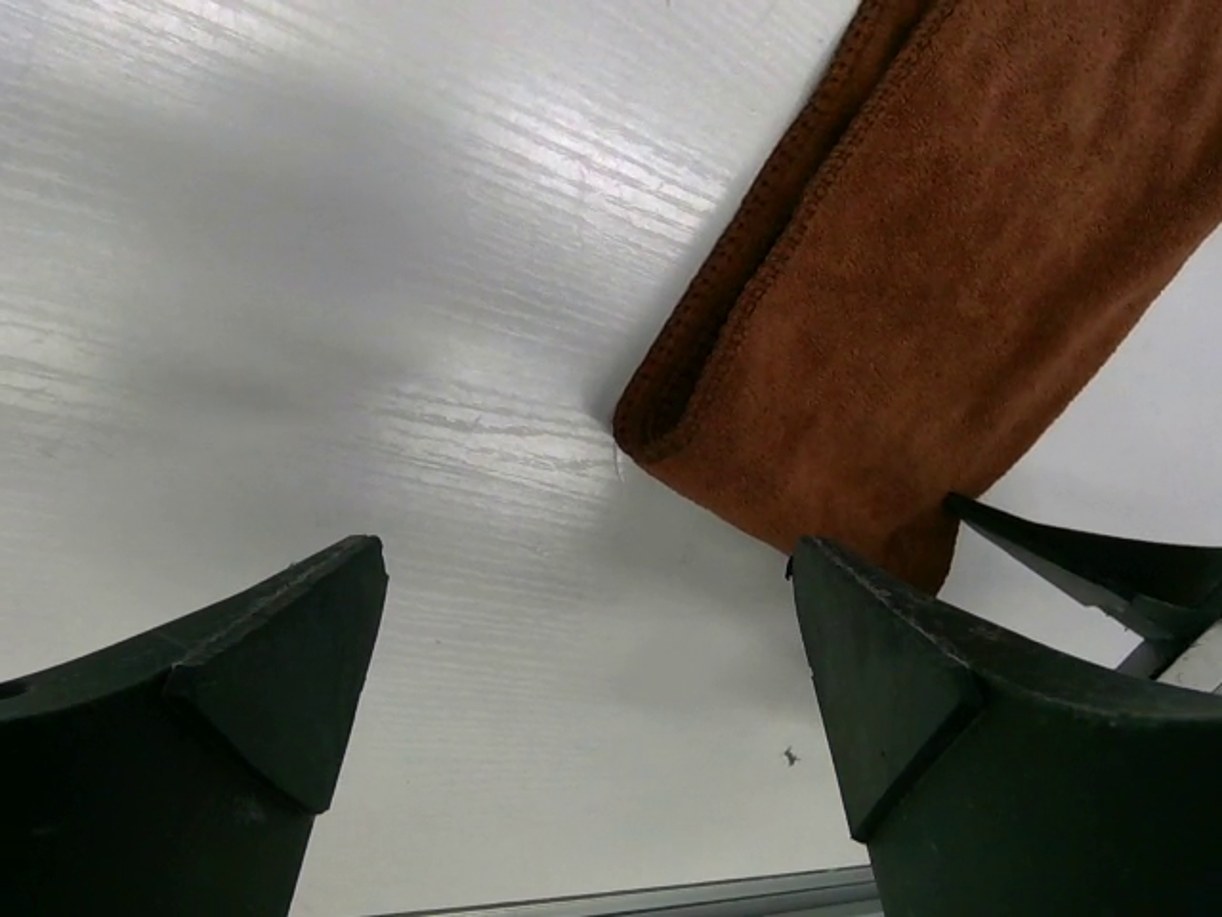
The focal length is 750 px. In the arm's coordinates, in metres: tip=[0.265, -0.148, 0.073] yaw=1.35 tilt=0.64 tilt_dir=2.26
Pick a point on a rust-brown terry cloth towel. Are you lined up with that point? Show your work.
Rust-brown terry cloth towel: pixel (995, 180)
Going straight down, the gripper lands at: (494, 445)
Error right in the picture ~ 0.160 m
Error up in the picture ~ 0.066 m
Picture right, in the arm's axes = (cos(yaw), sin(yaw)) = (cos(1.35), sin(1.35)) = (0.219, 0.976)
Picture up, in the arm's axes = (-sin(yaw), cos(yaw)) = (-0.976, 0.219)
Move = error right * picture right + error up * picture up = 0.160 * (0.219, 0.976) + 0.066 * (-0.976, 0.219) = (-0.029, 0.171) m
Target = tip + move = (0.265, -0.148) + (-0.029, 0.171) = (0.236, 0.023) m
Length of the move = sqrt((-0.029)**2 + 0.171**2) = 0.173 m
Lined up (within 0.02 m)? 0.173 >= 0.02, so no
